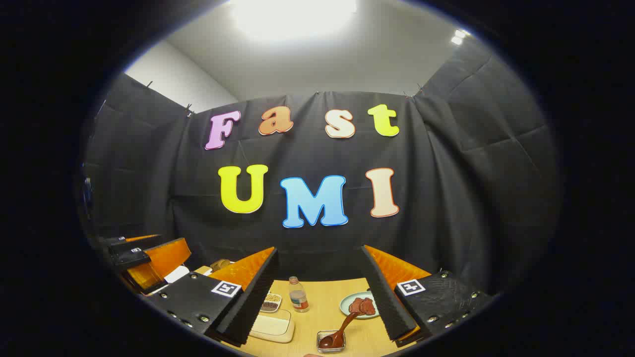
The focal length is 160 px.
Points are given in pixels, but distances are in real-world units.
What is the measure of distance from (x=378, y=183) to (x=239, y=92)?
2.686 m

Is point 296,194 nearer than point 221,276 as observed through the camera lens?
No

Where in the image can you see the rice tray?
[271, 327]

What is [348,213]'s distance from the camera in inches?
34.45

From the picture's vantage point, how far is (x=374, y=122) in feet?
3.407

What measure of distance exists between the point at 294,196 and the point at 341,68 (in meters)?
2.206

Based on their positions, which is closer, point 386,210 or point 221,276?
point 221,276

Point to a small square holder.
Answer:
(321,347)

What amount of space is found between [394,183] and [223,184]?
1.058m

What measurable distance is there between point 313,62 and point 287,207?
222.3 centimetres

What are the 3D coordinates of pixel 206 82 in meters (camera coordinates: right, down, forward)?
(-1.730, -1.715, 1.512)

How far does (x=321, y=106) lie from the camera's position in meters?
1.076

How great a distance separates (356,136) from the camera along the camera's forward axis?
100.4cm

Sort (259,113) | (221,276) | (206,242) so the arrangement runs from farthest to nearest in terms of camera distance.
(259,113) > (206,242) > (221,276)

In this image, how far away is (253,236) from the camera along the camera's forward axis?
0.845 meters

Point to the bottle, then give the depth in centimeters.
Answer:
[298, 294], 43.2 centimeters

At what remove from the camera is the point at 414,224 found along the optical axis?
31.58 inches

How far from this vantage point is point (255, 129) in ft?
3.273

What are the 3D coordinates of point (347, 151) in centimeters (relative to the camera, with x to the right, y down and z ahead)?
(17.6, -20.5, 96.9)

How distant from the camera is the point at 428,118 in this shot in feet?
3.007
